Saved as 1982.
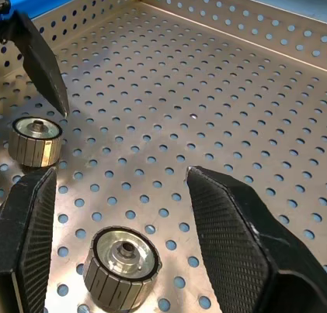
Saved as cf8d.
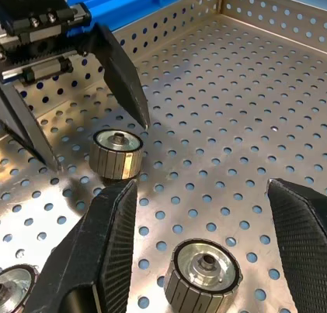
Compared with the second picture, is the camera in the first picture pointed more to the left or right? right
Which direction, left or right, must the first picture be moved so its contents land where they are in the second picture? right
